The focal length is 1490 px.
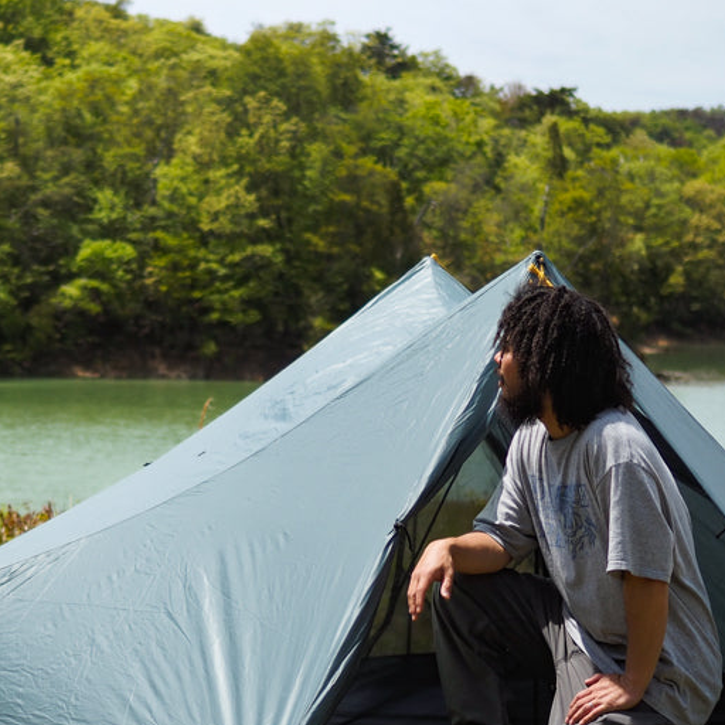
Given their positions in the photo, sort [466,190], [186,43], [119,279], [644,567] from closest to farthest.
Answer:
[644,567], [119,279], [466,190], [186,43]

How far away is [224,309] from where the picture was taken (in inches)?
1913

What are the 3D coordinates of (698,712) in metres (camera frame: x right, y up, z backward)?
(0.91, -0.95, -4.09)

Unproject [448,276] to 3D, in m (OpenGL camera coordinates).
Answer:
(0.35, 0.36, -6.18)

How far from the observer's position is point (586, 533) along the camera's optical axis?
404 cm

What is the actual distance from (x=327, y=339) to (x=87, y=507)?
1.19 meters

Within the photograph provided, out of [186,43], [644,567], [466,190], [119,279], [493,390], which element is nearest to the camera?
[644,567]

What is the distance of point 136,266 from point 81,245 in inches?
78.5

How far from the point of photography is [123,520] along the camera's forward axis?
16.4ft

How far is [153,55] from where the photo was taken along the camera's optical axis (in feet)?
210

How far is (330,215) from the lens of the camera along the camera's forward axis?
167 ft

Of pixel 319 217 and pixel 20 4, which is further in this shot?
pixel 20 4

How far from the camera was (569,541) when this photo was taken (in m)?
4.06

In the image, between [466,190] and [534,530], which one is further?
[466,190]

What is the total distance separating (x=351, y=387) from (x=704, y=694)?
1.55m

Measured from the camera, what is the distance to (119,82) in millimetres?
54624

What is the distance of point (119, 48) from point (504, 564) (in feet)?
210

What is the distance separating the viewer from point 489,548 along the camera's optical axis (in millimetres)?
4135

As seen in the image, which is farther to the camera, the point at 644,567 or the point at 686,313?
the point at 686,313

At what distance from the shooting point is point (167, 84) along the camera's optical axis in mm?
53010

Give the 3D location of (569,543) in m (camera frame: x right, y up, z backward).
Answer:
(0.56, -0.49, -4.06)

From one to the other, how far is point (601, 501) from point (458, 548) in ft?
1.36

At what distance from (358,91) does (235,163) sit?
9.39 meters
